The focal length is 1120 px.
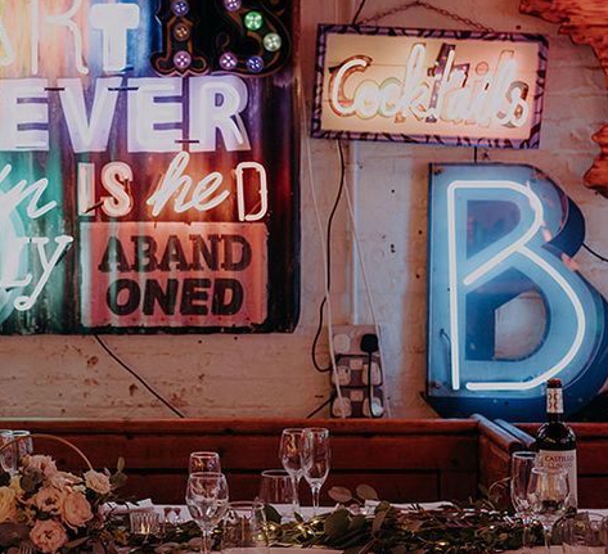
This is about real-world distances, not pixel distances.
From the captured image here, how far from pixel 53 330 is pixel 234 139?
1113 millimetres

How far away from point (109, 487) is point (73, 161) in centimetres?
229

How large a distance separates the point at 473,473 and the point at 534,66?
1689 mm

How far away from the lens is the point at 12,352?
4785 mm

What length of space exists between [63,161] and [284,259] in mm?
1020

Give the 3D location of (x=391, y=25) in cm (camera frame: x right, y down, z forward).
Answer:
(37, -107, 468)

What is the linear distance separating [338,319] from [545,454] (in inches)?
76.2

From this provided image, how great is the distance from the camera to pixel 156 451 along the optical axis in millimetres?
4436

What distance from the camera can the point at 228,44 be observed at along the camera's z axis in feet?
15.1

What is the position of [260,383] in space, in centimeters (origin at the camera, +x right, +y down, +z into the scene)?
(-19, 45, 477)

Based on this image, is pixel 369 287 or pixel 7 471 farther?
pixel 369 287

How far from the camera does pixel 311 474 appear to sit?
2987 mm

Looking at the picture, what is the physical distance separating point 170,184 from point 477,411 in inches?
62.7

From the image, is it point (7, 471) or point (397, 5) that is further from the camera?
point (397, 5)

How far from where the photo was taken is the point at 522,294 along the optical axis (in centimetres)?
469

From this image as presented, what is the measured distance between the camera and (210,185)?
15.3ft

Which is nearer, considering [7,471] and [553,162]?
[7,471]

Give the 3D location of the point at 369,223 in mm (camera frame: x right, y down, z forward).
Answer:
(279, -230, 4745)

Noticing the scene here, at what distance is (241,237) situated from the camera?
15.3 ft

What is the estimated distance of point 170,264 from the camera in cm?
469

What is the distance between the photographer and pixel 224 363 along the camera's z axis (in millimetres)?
4772
